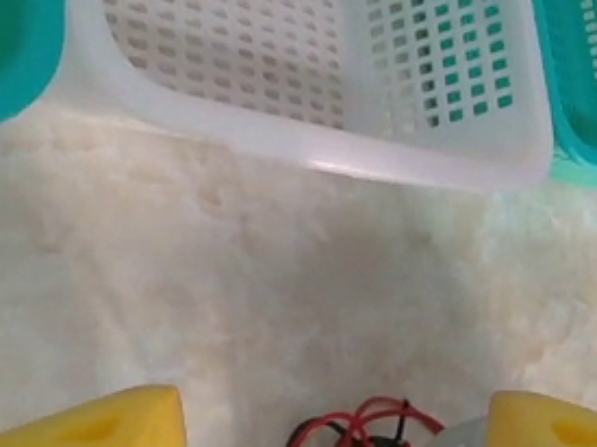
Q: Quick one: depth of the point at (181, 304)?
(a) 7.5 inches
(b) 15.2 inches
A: (b) 15.2 inches
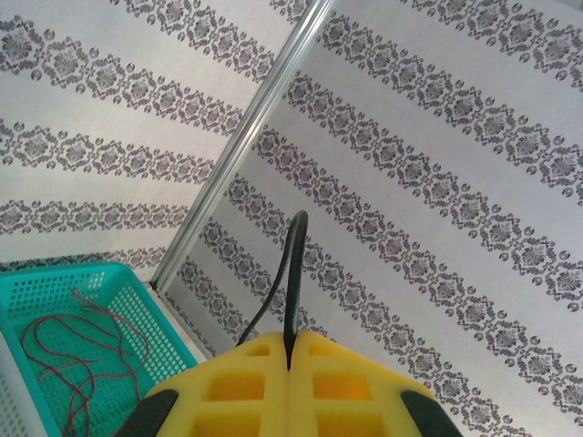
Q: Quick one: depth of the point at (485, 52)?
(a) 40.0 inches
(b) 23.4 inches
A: (b) 23.4 inches
